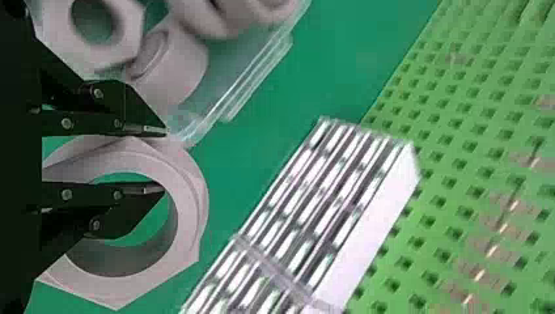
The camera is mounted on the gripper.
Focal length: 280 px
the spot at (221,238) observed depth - 57.5 centimeters
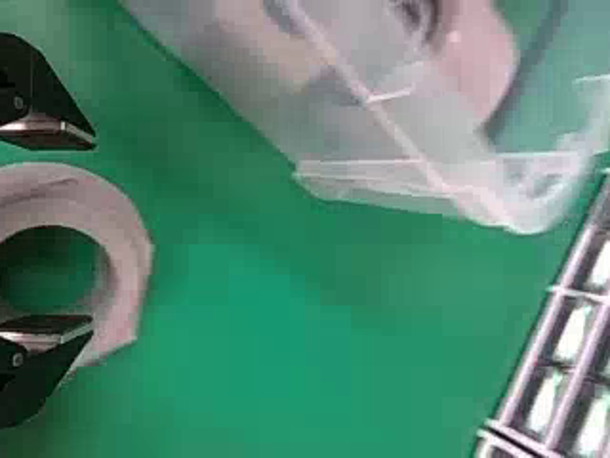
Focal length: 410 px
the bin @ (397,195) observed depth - 21.3 centimeters
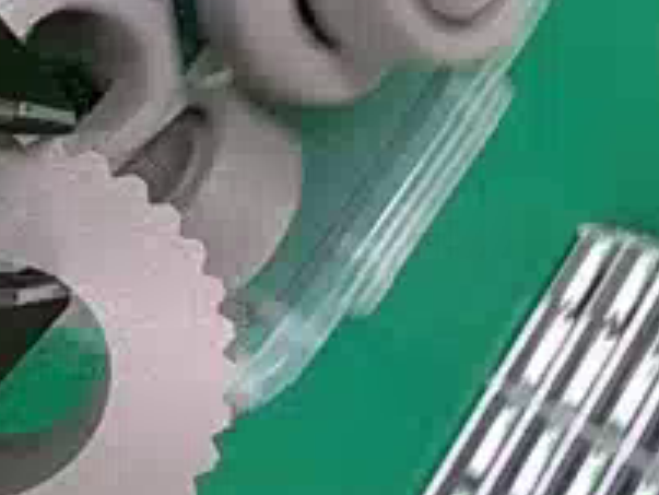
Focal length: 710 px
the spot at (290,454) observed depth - 50.6 centimeters
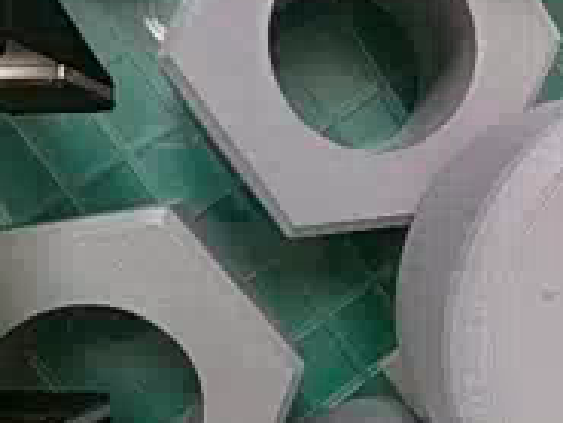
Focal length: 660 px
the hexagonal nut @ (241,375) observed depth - 19.7 centimeters
